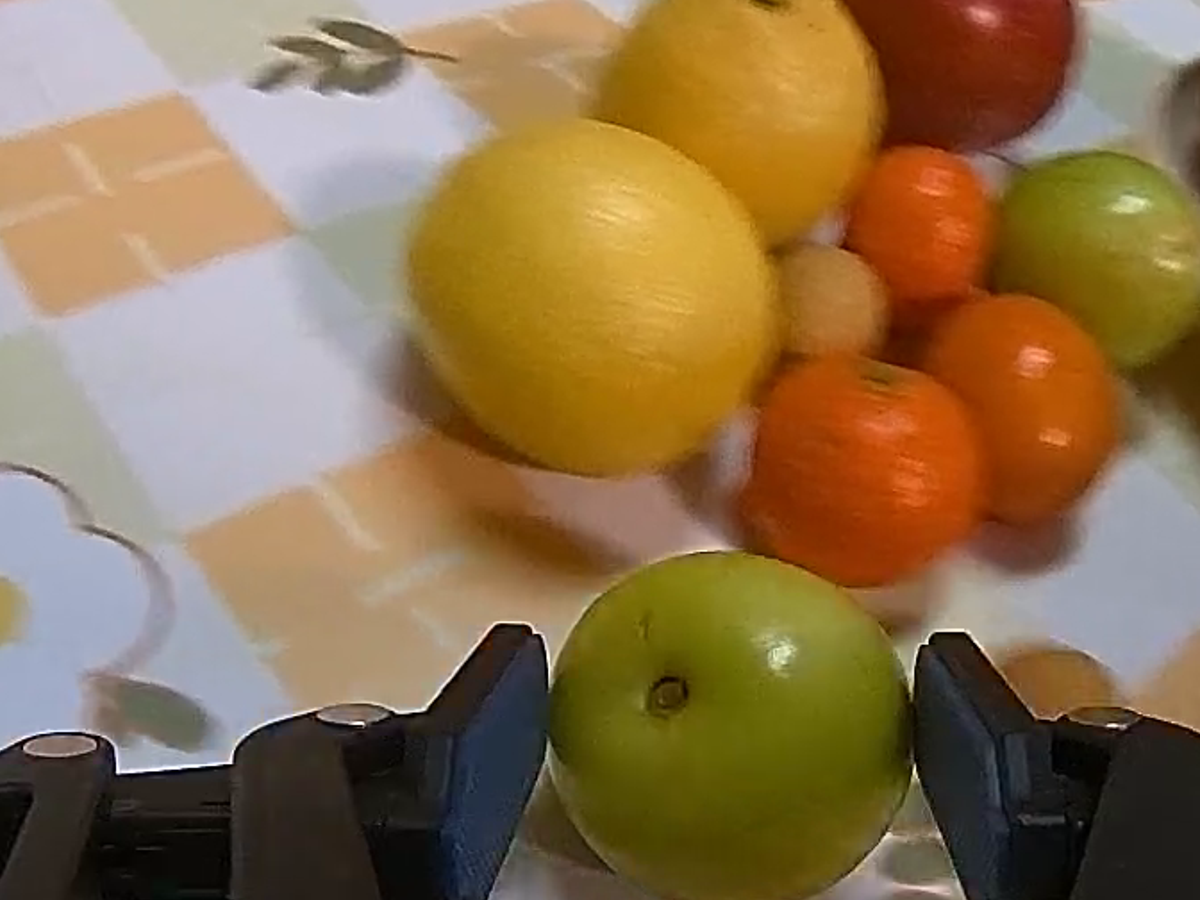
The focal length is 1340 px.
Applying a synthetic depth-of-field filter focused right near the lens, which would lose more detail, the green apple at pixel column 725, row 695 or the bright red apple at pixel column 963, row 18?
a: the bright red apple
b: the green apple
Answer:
a: the bright red apple
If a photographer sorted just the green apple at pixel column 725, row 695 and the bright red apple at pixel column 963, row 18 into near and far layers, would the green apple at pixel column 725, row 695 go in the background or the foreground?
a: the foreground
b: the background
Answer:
a: the foreground
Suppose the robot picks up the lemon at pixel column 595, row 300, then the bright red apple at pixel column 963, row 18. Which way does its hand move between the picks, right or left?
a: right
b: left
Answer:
a: right
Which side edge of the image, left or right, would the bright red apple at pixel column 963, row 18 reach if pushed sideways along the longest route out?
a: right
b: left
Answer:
b: left
